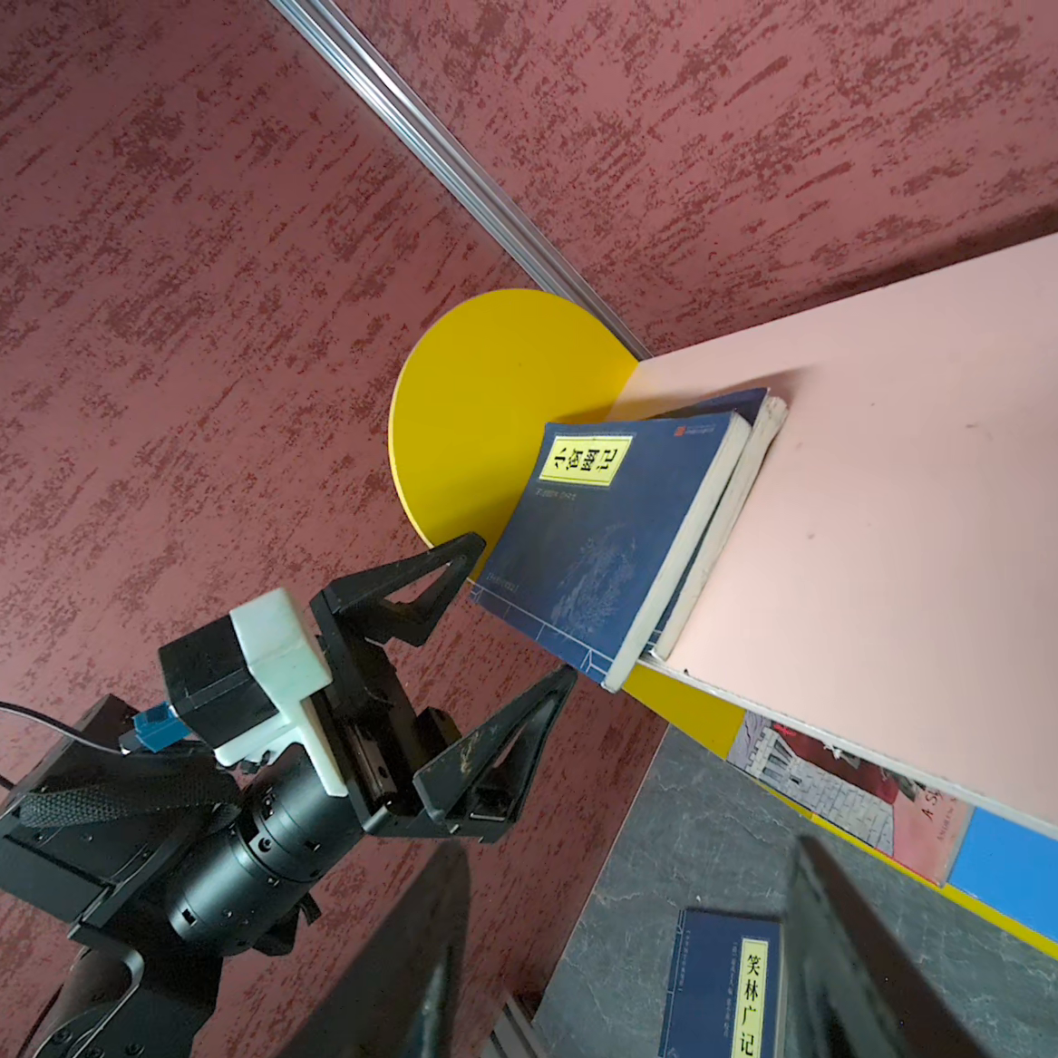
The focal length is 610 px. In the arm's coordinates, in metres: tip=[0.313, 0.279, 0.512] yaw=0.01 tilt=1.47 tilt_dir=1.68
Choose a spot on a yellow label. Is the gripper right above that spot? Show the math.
Yellow label: at (582, 459)
Where the gripper would land: (905, 1045)
Offset right in the picture ≈ -0.074 m
Offset up in the picture ≈ 0.284 m
Picture right, in the arm's axes = (cos(yaw), sin(yaw)) = (cos(0.01), sin(0.01)) = (1.000, 0.010)
Picture up, in the arm's axes = (-sin(yaw), cos(yaw)) = (-0.010, 1.000)
Move = offset right × picture right + offset up × picture up = -0.074 × (1.000, 0.010) + 0.284 × (-0.010, 1.000) = (-0.077, 0.283) m
New position = tip + move = (0.313, 0.279) + (-0.077, 0.283) = (0.236, 0.562) m
Distance to move = √((-0.077)² + 0.283²) = 0.293 m
Lined up (within 0.02 m)? 0.293 ≥ 0.02, so no
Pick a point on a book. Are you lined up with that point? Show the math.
Book: at (600, 538)
Where the gripper would land: (905, 1045)
Offset right in the picture ≈ -0.066 m
Offset up in the picture ≈ 0.209 m
Picture right, in the arm's axes = (cos(yaw), sin(yaw)) = (cos(0.01), sin(0.01)) = (1.000, 0.010)
Picture up, in the arm's axes = (-sin(yaw), cos(yaw)) = (-0.010, 1.000)
Move = offset right × picture right + offset up × picture up = -0.066 × (1.000, 0.010) + 0.209 × (-0.010, 1.000) = (-0.068, 0.208) m
New position = tip + move = (0.313, 0.279) + (-0.068, 0.208) = (0.245, 0.487) m
Distance to move = √((-0.068)² + 0.208²) = 0.219 m
Lined up (within 0.02 m)? 0.219 ≥ 0.02, so no
